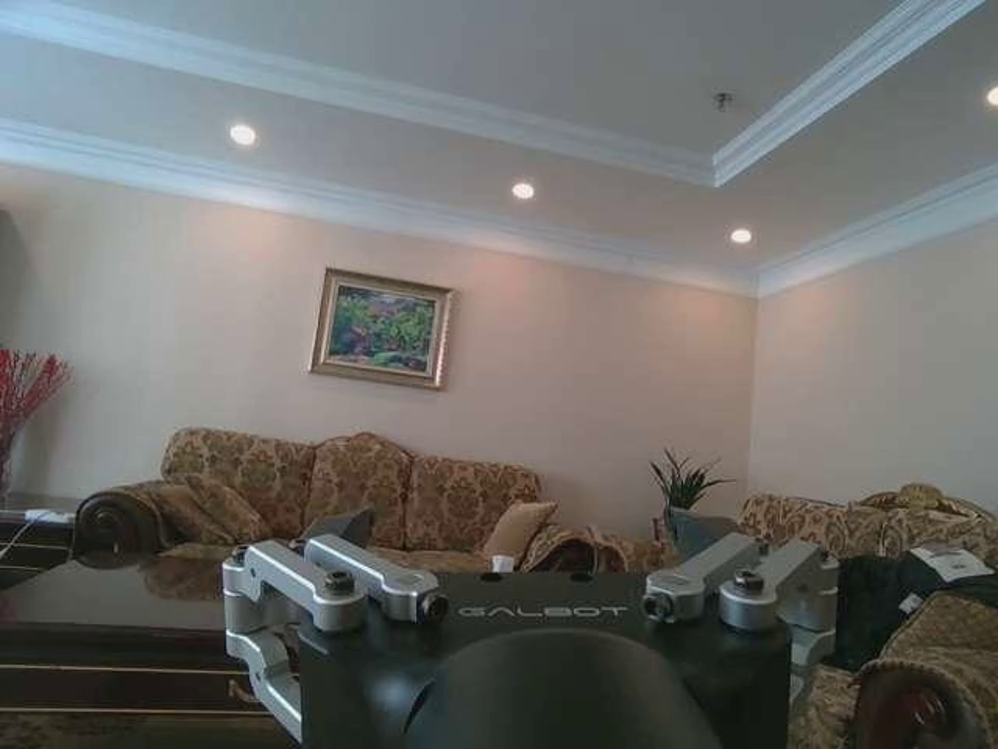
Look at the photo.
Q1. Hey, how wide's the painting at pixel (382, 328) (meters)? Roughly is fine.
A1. 0.8m

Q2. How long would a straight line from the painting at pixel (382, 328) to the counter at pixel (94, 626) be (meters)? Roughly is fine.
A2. 2.5m

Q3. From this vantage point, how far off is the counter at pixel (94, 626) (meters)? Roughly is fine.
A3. 1.3m

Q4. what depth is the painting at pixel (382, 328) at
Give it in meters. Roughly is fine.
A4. 3.6m

